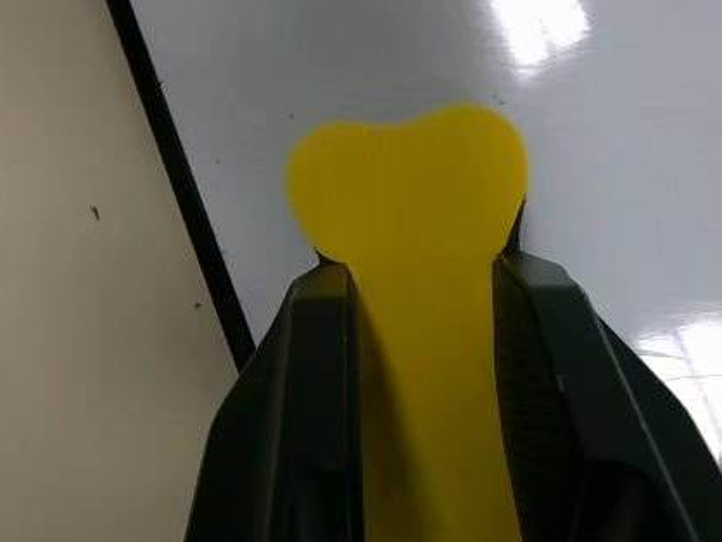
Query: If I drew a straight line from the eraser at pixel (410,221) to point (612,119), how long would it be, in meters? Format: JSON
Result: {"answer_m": 0.050}
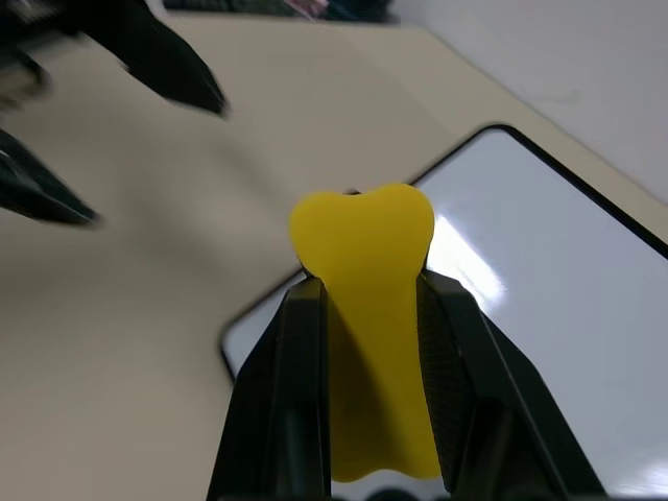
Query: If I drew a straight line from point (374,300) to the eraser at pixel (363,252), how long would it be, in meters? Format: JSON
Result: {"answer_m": 0.012}
